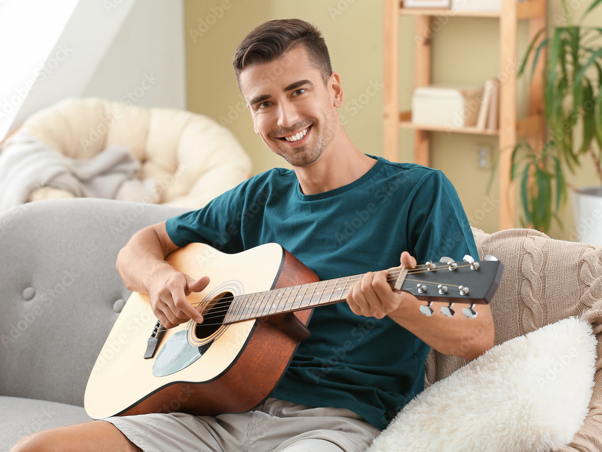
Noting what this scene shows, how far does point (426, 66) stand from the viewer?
3780 mm

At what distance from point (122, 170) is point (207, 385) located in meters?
2.39

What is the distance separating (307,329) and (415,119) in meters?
2.54

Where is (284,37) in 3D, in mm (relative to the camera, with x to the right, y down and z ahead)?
(-35, -384, 1328)

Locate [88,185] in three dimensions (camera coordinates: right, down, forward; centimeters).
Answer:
(-108, -21, 330)

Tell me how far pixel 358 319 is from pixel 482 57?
2.73 meters

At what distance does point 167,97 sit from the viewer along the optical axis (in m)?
4.57

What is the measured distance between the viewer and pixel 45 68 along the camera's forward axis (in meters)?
3.59

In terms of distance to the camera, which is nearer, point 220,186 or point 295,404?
point 295,404

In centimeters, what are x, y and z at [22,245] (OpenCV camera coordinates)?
(-76, 5, 179)

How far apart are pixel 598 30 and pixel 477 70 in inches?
32.0

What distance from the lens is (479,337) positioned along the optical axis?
116 cm

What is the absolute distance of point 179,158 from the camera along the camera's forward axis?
3487 mm

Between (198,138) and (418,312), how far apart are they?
2.54 metres

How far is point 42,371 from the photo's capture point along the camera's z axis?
1.71 m

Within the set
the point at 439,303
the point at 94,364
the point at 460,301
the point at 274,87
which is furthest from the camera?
the point at 94,364

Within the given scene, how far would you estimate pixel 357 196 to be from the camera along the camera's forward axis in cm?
133

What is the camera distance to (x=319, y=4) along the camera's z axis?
13.4ft

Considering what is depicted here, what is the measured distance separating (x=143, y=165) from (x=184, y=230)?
2.07 m

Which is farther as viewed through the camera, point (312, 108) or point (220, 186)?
point (220, 186)

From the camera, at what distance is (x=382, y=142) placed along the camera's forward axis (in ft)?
13.4

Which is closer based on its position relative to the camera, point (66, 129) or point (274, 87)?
point (274, 87)

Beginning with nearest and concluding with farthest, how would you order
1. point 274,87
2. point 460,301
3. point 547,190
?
point 460,301
point 274,87
point 547,190
